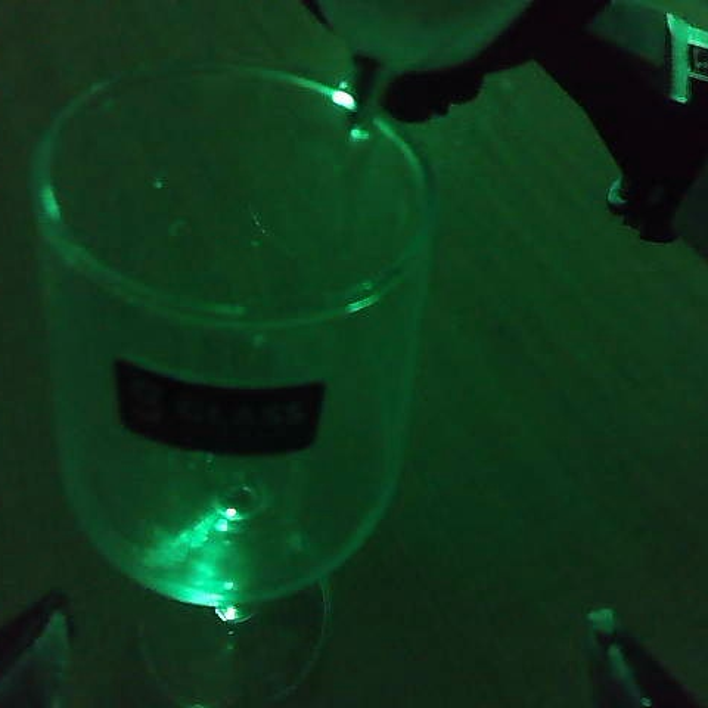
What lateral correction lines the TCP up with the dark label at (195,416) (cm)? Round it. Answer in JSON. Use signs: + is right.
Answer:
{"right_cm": -2}
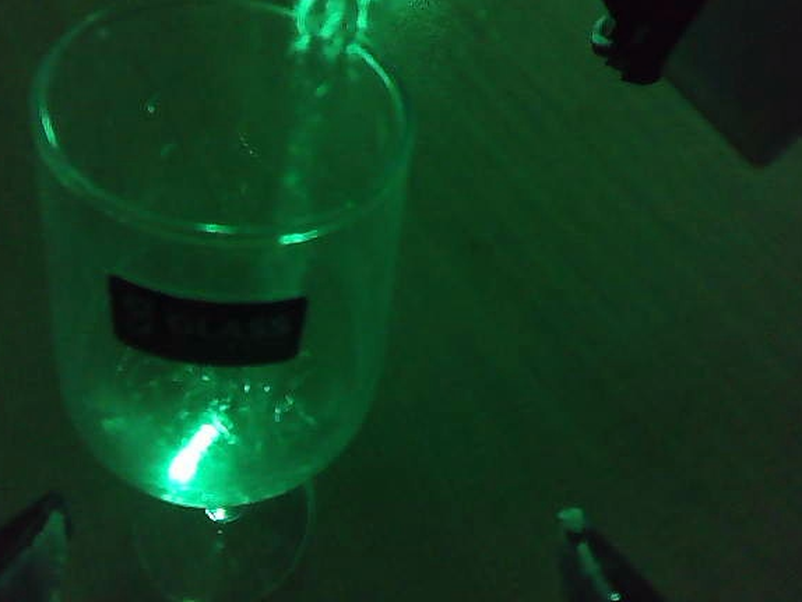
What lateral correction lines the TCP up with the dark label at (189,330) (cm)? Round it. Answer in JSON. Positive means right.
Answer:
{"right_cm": -2}
